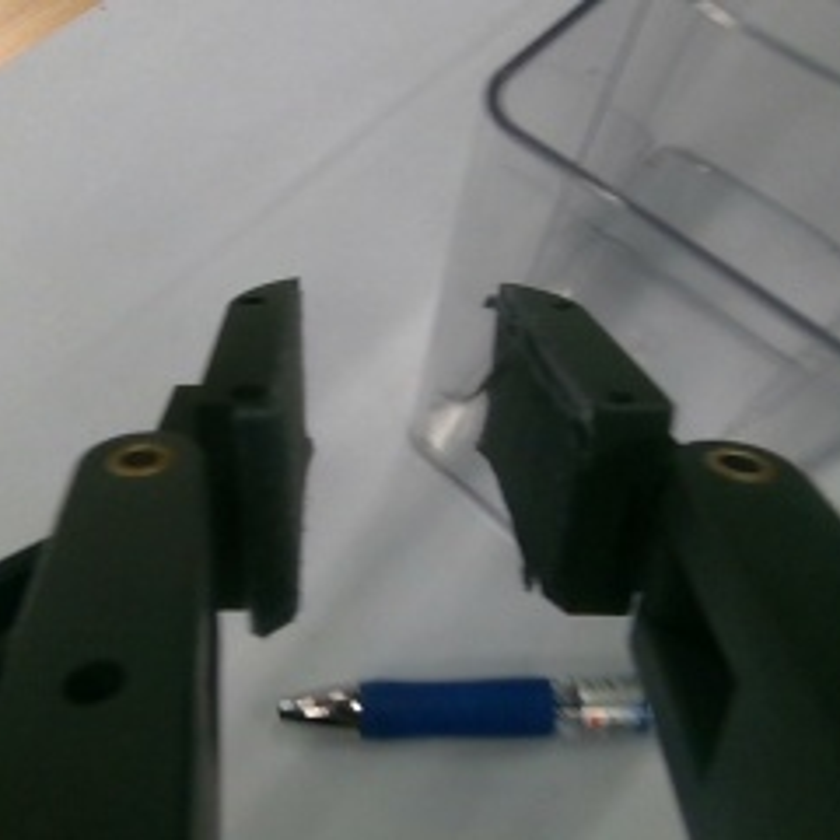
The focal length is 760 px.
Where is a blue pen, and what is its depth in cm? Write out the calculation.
Pixel: (512, 708)
Endpoints: (465, 680), (465, 736)
Apparent span = 736 − 680 = 56 px
Actual span ≈ 1.0 cm
Depth = focal length × actual span ÷ apparent span = 760 × 1.0 ÷ 56 = 13.6 cm
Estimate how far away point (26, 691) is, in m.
0.054
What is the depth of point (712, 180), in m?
0.213
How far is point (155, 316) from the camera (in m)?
0.194
